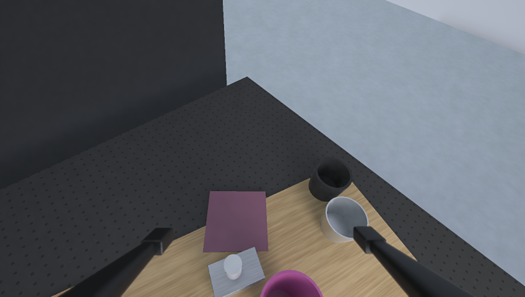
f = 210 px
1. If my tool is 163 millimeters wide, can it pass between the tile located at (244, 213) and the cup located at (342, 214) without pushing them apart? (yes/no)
no
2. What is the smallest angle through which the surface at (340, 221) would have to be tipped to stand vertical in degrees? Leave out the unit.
89
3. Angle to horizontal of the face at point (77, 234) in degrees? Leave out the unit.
0
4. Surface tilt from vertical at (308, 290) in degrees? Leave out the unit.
6
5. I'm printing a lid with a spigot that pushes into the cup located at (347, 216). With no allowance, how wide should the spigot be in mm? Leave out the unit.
66
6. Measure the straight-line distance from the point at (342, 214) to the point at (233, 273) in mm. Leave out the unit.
240
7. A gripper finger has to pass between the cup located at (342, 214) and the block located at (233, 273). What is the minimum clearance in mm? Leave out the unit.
121
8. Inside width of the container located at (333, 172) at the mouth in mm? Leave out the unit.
61
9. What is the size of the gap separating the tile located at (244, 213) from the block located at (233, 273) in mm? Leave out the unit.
4
